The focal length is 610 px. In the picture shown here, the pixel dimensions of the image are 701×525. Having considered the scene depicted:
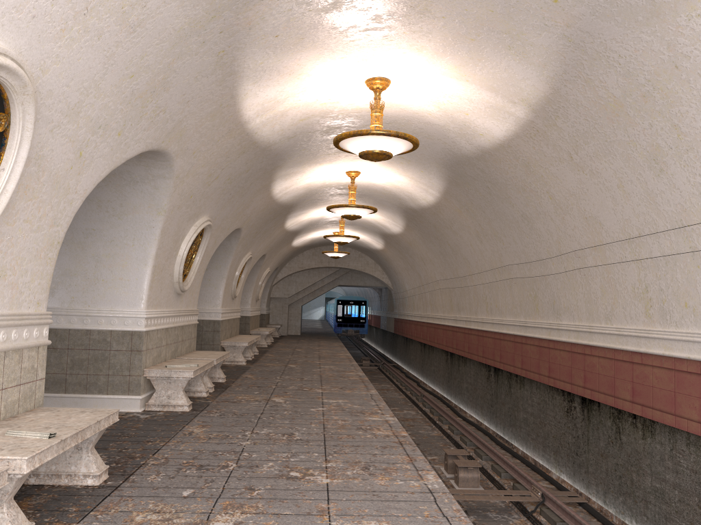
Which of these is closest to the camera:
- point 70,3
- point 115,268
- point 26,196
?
point 70,3

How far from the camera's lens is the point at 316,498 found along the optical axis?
425 centimetres

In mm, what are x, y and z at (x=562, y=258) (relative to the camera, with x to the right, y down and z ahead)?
(2896, -61, 8298)

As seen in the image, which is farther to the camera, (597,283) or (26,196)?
(597,283)

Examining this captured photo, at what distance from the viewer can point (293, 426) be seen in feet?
22.2

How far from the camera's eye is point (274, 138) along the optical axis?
8.42 meters

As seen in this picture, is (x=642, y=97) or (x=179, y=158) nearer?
(x=642, y=97)

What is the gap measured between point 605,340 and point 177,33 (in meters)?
5.79

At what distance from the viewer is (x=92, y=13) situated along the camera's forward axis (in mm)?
3639

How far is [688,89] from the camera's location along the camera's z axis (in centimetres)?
463

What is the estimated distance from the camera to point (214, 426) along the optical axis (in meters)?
6.63

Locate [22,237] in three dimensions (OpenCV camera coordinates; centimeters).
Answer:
(-225, -17, 418)

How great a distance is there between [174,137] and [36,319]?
232 centimetres

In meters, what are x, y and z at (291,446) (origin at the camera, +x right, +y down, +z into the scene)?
(-0.56, 1.76, 5.79)

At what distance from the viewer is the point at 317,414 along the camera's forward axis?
24.8ft

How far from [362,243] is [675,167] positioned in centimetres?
1808

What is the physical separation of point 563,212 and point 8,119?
6.31 meters

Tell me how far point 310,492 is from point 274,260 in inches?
674

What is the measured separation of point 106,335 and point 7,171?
4120 mm

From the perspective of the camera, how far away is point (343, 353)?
1797 cm

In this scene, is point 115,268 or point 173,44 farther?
point 115,268

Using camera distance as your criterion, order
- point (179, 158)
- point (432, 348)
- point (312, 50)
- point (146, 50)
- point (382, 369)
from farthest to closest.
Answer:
1. point (382, 369)
2. point (432, 348)
3. point (179, 158)
4. point (312, 50)
5. point (146, 50)

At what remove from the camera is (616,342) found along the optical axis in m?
7.02
